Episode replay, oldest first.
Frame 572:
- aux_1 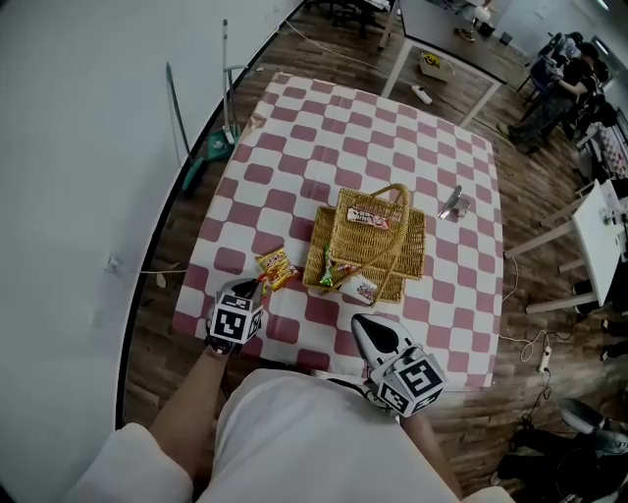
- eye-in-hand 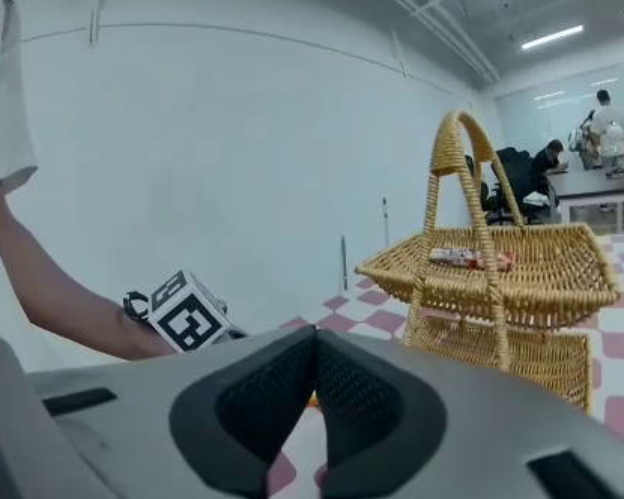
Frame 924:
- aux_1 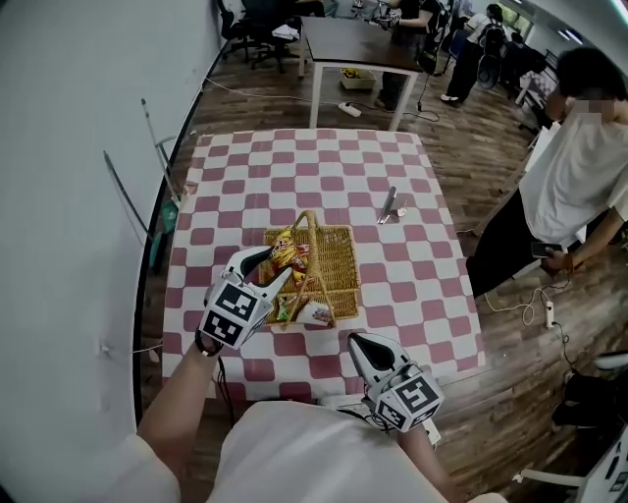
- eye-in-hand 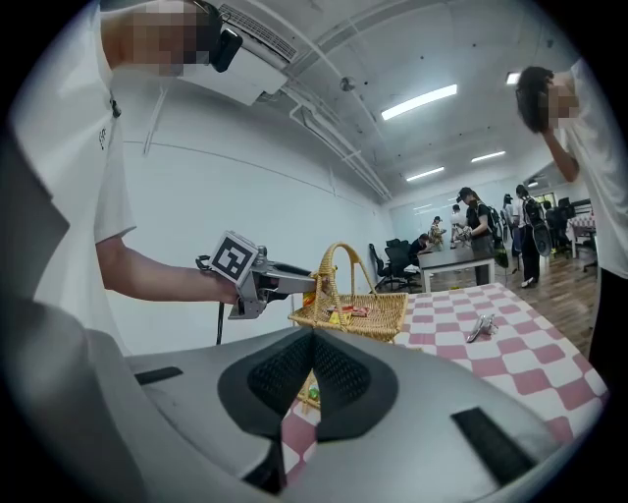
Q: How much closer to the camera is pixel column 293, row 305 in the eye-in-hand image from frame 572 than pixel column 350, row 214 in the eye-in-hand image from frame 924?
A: 1.59 m.
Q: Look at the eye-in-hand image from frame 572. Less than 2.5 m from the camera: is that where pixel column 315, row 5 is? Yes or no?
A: Yes.
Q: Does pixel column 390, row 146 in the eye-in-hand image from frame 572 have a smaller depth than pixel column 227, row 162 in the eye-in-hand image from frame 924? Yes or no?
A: No.
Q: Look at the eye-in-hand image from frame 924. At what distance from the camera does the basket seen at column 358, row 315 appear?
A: 0.28 m.
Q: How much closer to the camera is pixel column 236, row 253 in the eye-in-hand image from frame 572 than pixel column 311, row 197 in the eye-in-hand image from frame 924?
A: 0.91 m.
